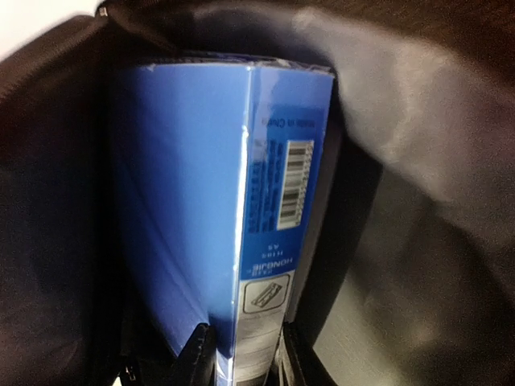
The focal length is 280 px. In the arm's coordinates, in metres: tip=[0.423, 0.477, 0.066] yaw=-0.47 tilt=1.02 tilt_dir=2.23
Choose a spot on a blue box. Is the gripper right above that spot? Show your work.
Blue box: pixel (194, 178)
Going straight down, the gripper lands at: (257, 332)
Error right in the image: about 0.002 m
Error up in the image: about 0.057 m
Image right, in the arm's axes = (cos(yaw), sin(yaw)) = (cos(-0.47), sin(-0.47)) = (0.892, -0.453)
Image up, in the arm's axes = (-sin(yaw), cos(yaw)) = (0.453, 0.892)
Move = error right * image right + error up * image up = 0.002 * (0.892, -0.453) + 0.057 * (0.453, 0.892) = (0.028, 0.050) m
Target = tip + move = (0.423, 0.477) + (0.028, 0.050) = (0.451, 0.527) m
Length of the move = sqrt(0.028^2 + 0.050^2) = 0.057 m
Lined up (within 0.02 m)? 0.057 >= 0.02, so no
